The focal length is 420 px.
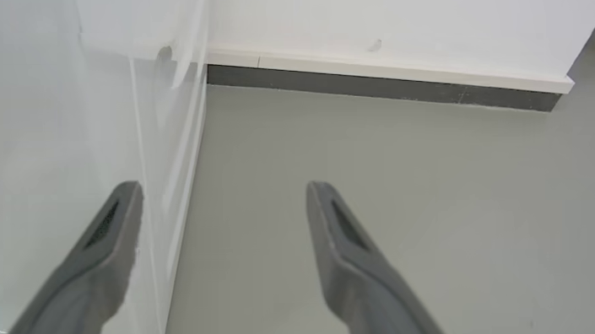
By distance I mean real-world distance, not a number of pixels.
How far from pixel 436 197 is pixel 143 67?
0.55 meters

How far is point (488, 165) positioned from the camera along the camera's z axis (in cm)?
76.5

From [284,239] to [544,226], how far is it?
39.1 centimetres

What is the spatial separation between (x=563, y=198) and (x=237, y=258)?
53.3 centimetres

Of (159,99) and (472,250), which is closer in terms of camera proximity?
(159,99)

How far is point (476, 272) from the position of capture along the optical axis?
59.5cm

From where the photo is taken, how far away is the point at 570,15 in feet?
2.54

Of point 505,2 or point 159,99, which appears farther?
point 505,2

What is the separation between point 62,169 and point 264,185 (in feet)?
1.56

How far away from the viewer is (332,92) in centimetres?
85.3

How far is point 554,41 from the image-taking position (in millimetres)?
806

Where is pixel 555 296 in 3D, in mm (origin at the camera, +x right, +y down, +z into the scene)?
(325, 166, 589)

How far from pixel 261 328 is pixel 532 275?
14.72 inches

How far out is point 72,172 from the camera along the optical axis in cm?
17.2

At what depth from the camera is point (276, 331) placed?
479 millimetres

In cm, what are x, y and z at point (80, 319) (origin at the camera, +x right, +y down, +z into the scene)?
(-3.8, 2.7, 6.7)

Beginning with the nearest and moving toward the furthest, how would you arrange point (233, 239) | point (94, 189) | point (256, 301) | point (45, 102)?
point (45, 102) → point (94, 189) → point (256, 301) → point (233, 239)

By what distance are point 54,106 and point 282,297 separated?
414 millimetres

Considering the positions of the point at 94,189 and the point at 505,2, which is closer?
the point at 94,189

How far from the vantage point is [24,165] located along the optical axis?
167mm

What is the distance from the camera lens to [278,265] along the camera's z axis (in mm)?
546

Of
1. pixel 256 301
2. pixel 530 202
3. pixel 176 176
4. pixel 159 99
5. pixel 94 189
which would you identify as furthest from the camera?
pixel 530 202

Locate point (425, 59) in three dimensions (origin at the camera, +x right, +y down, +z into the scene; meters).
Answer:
(0.228, -0.197, 0.814)
